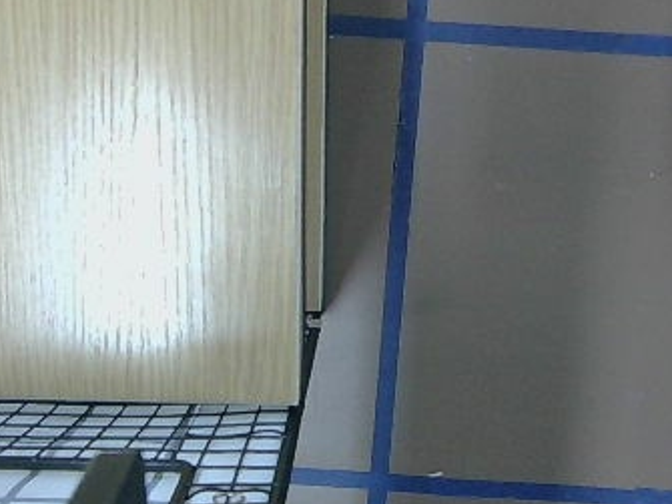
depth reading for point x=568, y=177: 47.0 cm
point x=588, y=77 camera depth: 46.4 cm
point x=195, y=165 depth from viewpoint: 43.4 cm
